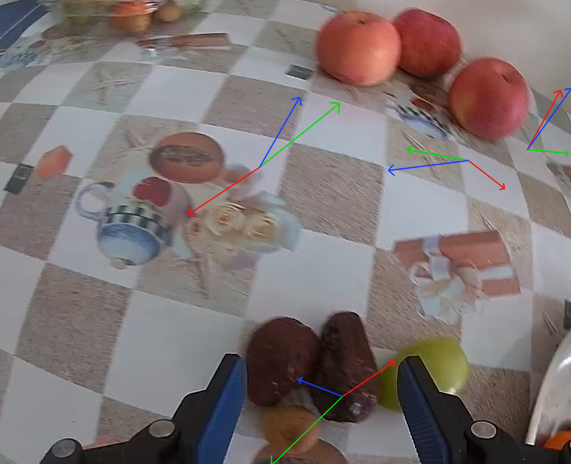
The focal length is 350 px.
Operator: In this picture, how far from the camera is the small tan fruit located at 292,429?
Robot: 14.0 cm
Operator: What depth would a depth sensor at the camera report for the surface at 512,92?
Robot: 23.8 cm
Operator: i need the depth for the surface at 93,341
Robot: 16.5 cm
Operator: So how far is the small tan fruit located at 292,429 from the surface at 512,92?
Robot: 30.5 cm
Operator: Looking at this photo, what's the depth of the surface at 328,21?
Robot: 26.0 cm
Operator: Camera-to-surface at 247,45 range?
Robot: 30.0 cm
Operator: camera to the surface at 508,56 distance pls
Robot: 34.4 cm
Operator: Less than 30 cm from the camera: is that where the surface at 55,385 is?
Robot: Yep
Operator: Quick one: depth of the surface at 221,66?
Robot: 27.5 cm
